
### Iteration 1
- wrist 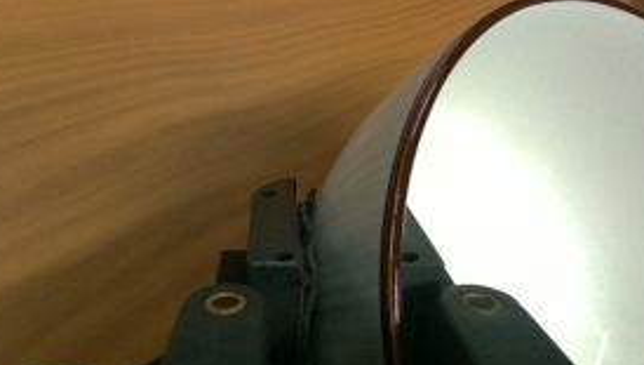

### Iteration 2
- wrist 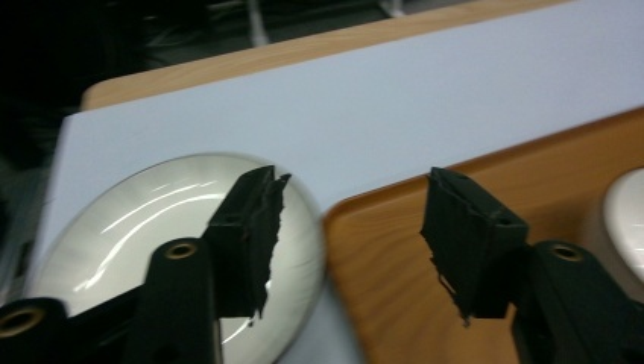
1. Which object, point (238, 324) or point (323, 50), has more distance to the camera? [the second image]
point (323, 50)
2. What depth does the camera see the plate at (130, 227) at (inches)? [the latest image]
9.6 in
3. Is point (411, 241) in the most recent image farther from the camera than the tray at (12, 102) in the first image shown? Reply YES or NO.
YES
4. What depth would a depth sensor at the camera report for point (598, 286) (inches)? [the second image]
2.3 in
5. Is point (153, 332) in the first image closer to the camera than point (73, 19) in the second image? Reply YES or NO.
YES
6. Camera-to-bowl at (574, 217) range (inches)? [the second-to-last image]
6.9 in
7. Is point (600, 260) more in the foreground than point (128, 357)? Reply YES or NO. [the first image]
NO
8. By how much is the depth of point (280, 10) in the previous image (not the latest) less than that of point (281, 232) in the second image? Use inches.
3.0 in
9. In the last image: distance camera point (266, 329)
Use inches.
7.8 in
